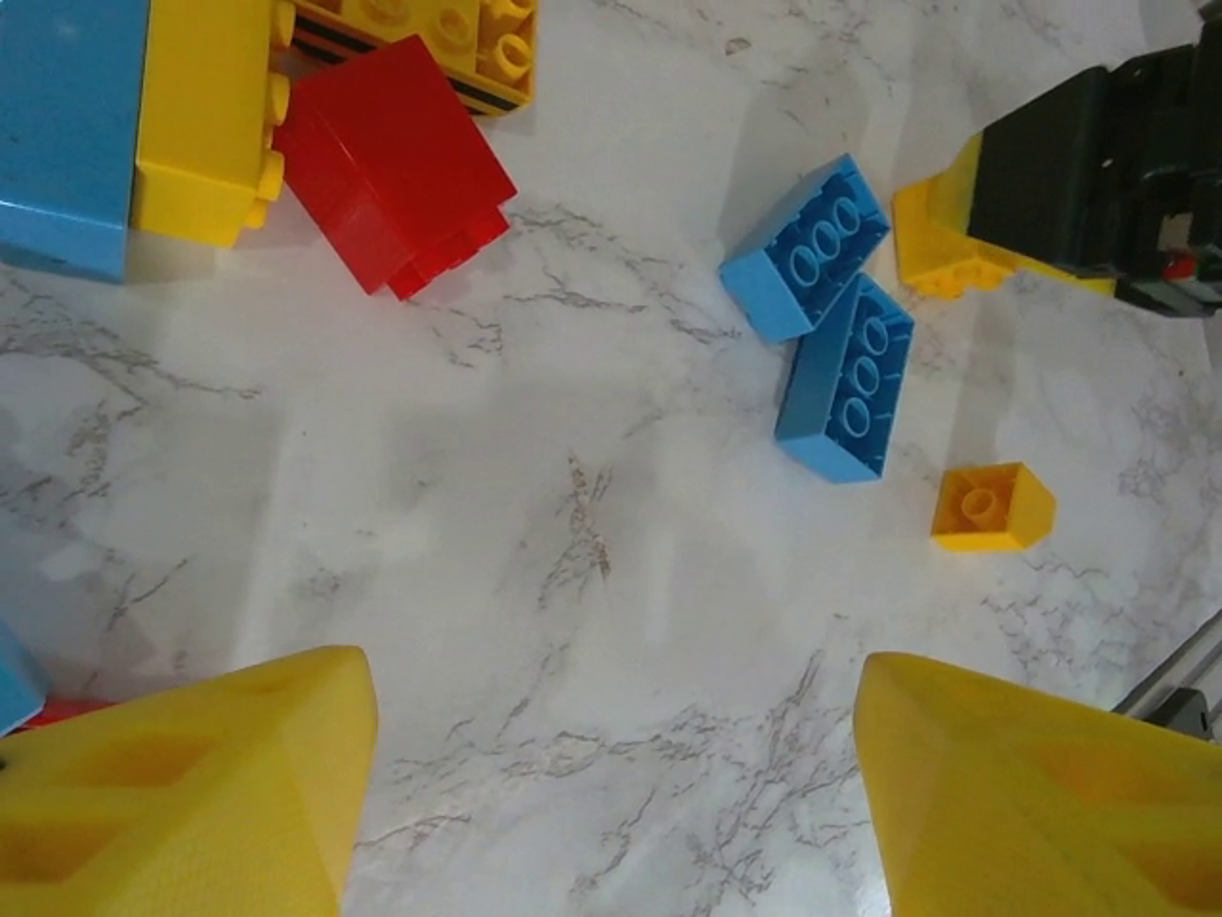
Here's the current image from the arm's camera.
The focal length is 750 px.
Q1. For my depth test, please say which of the long blue brick at pixel (x=69, y=52) and the glossy studded red brick at pixel (x=392, y=167) is the farther object. Reply in plain English.
A1. Of the long blue brick at pixel (x=69, y=52) and the glossy studded red brick at pixel (x=392, y=167), the camera is farther from the glossy studded red brick.

Q2. Give your best guess for how wide the glossy studded red brick at pixel (x=392, y=167) is. Reply in plain English.
A2. The glossy studded red brick at pixel (x=392, y=167) is roughly 42 millimetres across.

Q3. If you stretched a string from the glossy studded red brick at pixel (x=392, y=167) straight to the long blue brick at pixel (x=69, y=52), how long would it be? Reply in plain English.
A3. In the real scene, the glossy studded red brick at pixel (x=392, y=167) and the long blue brick at pixel (x=69, y=52) are separated by 54 millimetres, point to point.

